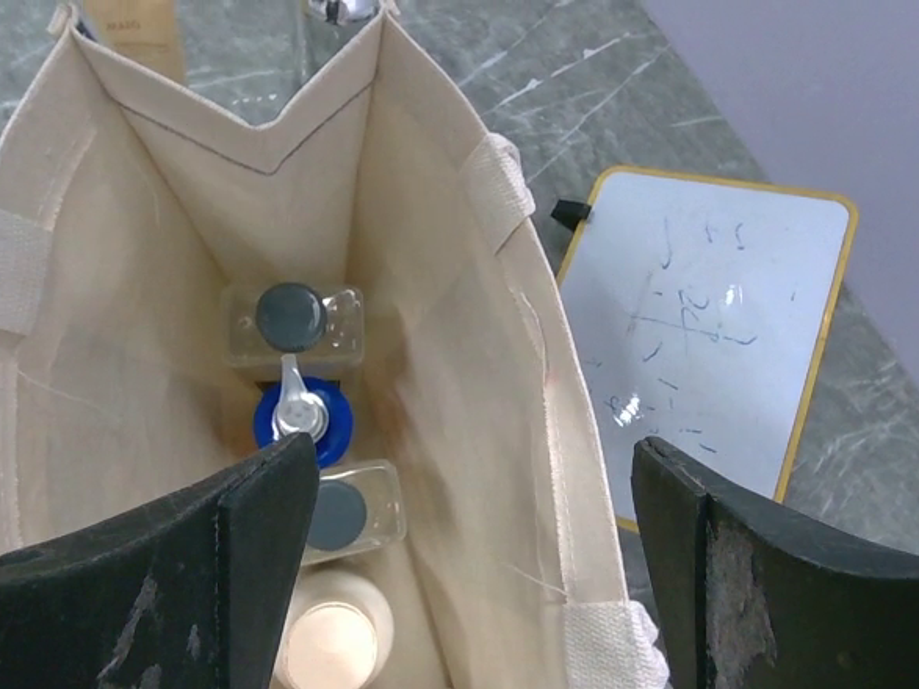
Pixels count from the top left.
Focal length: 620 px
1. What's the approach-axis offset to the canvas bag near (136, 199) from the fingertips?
Approx. 0.142 m
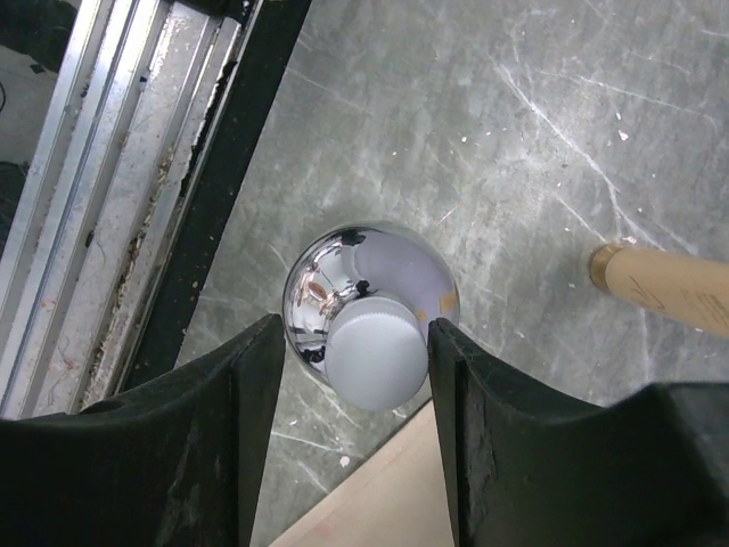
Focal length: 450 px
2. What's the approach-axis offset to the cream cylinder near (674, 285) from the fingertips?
Approx. 0.049 m
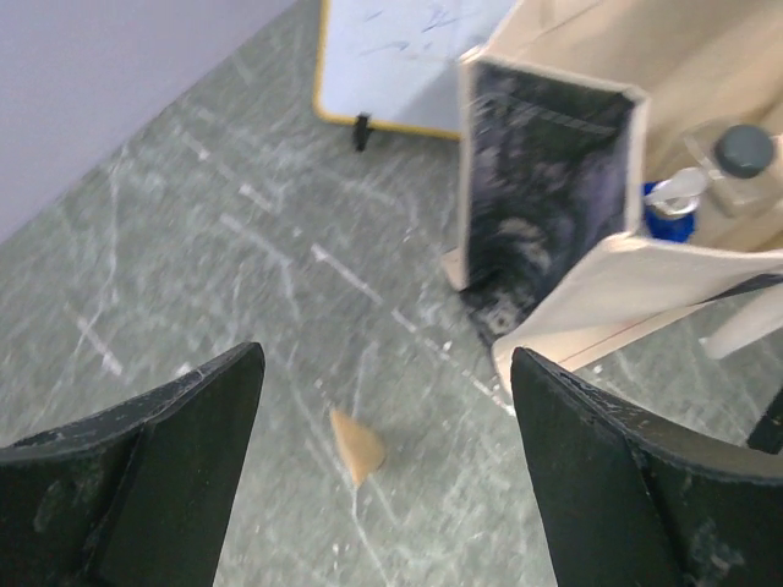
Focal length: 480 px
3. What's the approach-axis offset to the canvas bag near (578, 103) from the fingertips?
Approx. 0.123 m
